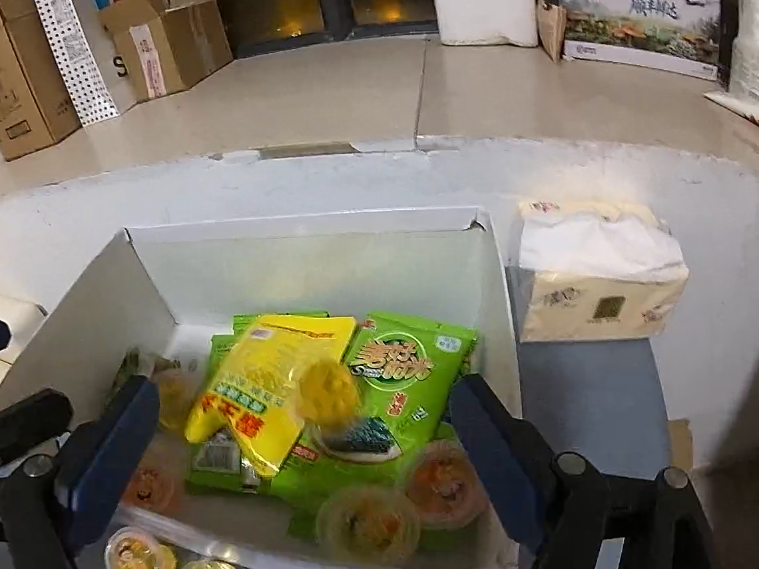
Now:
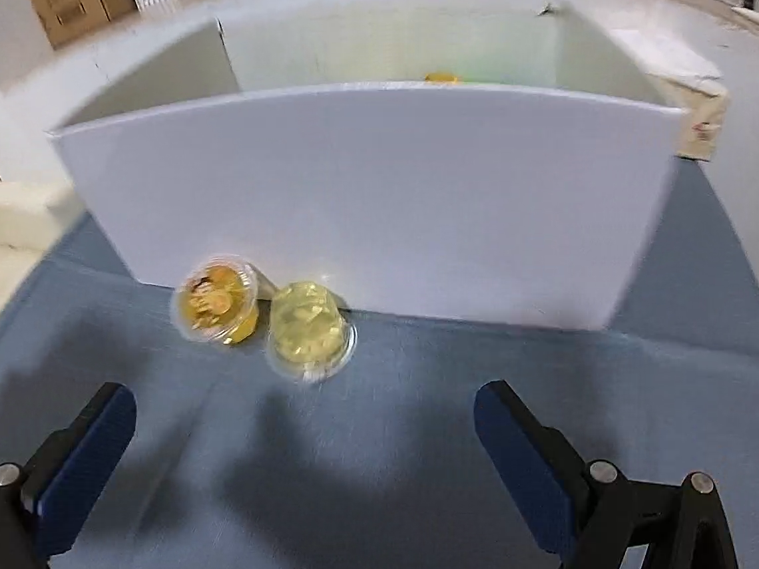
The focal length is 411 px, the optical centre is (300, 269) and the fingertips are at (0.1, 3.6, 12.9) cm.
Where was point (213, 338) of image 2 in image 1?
out of view
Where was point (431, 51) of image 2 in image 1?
[342, 271]
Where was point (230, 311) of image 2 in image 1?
out of view
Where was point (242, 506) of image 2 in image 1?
out of view
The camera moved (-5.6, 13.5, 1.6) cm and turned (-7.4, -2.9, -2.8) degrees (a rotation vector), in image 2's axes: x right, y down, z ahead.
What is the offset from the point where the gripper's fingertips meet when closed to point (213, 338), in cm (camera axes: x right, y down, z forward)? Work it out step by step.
Same point in image 1: out of view, so can't triangulate
Depth ≈ 19.0 cm
Right of the camera = (x - centre x) × depth / focal length = (213 - 300) × 19.0 / 411 = -4.0 cm
Down from the camera = (y - centre y) × depth / focal length = (338 - 269) × 19.0 / 411 = 3.2 cm
From the fingertips = (right, down, depth) - fingertips = (-4.0, 3.2, 19.0) - (0.1, 3.6, 12.9) = (-4.1, -0.4, 6.1) cm
Would closing now pinch that exact spot? no
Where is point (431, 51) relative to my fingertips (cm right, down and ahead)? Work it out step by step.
Same point in image 1: (342, 271)
Lens distortion: too large to triangulate
Depth ≈ 27.3 cm
Right of the camera ≈ 10.1 cm
Down from the camera ≈ -16.8 cm
From the fingertips = (right, down, depth) - fingertips = (10.1, -16.8, 27.3) - (0.1, 3.6, 12.9) = (10.0, -20.4, 14.4) cm
Would closing now pinch that exact spot? no
